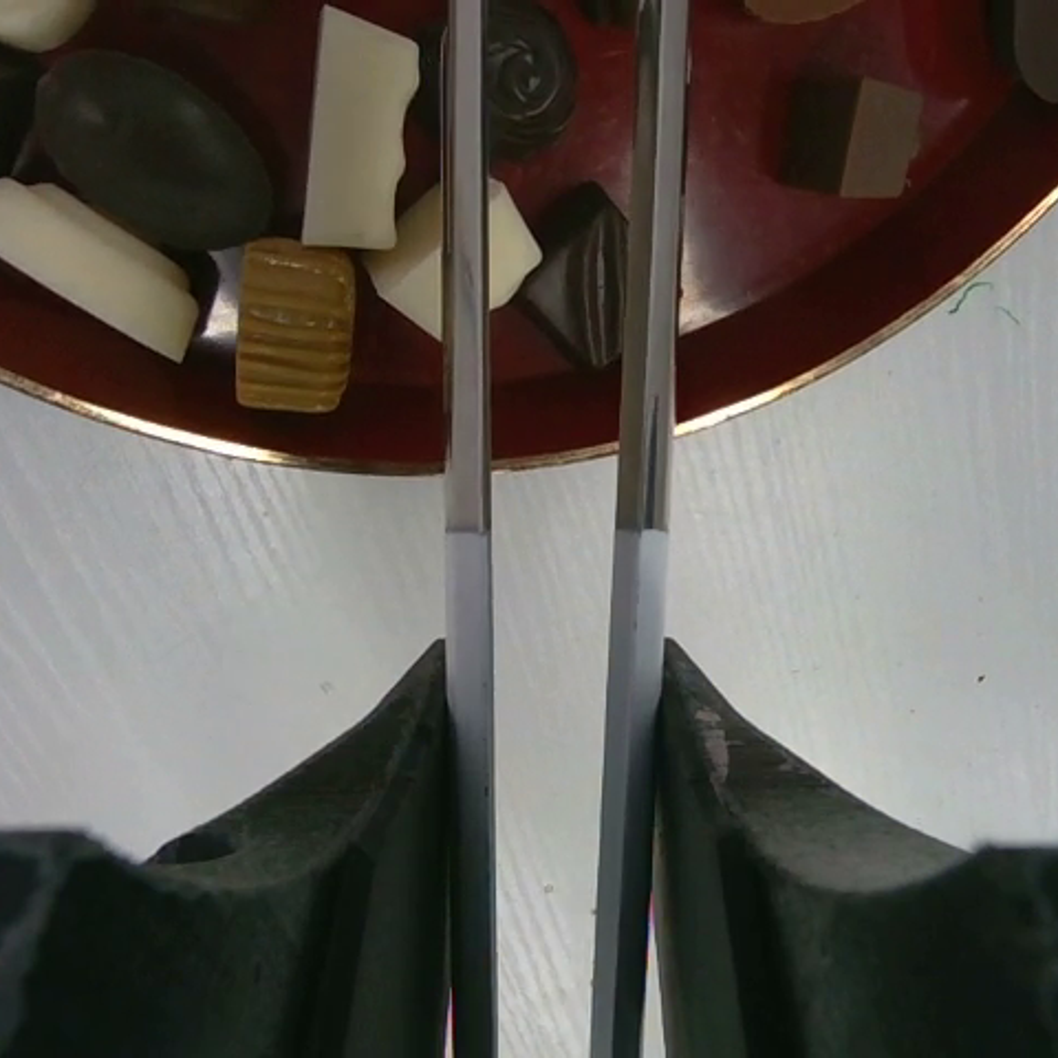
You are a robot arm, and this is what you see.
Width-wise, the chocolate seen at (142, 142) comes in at 1 inch.
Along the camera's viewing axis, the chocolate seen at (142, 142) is 6 inches out.
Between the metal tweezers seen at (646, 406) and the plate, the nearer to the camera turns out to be the metal tweezers.
